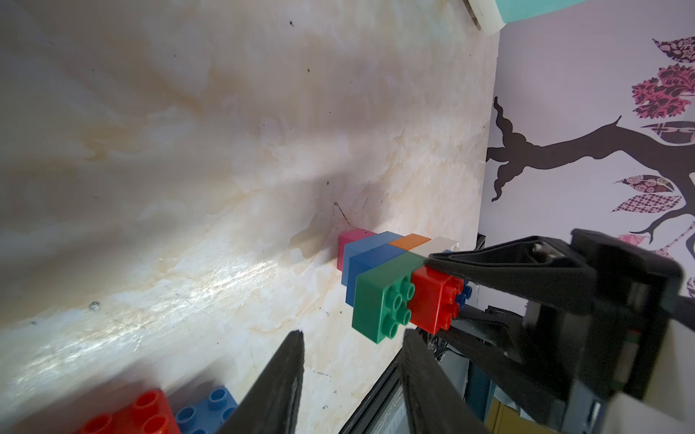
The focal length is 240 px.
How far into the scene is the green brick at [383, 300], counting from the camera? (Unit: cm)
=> Estimated at 12.9 cm.
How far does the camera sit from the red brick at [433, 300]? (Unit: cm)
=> Roughly 14.4 cm from the viewpoint.
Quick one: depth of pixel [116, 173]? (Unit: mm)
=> Somewhere near 98 mm.
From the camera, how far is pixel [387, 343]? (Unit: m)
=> About 0.317 m.
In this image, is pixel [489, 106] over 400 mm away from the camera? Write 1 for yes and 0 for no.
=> 1
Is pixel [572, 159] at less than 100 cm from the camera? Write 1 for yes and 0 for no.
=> 1
